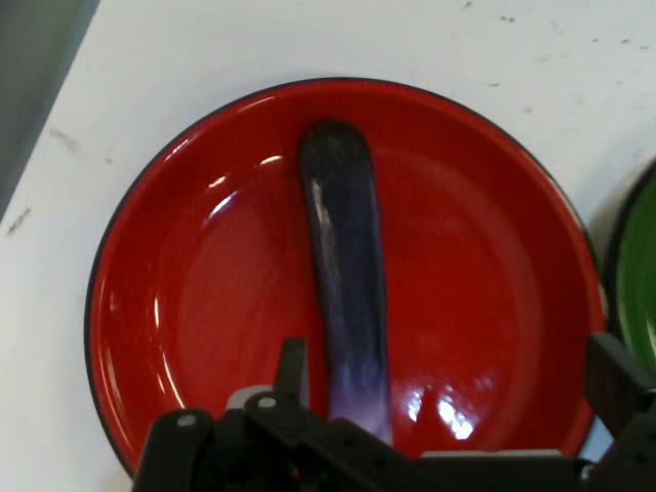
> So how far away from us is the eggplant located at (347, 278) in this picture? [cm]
approximately 29.3 cm
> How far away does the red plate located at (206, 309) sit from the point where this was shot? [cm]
approximately 32.4 cm
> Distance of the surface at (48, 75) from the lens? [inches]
approximately 15.7 in
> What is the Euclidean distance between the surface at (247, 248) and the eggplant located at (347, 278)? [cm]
approximately 6.9 cm
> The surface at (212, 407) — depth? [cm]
approximately 30.6 cm
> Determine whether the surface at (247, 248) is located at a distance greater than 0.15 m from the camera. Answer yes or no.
yes
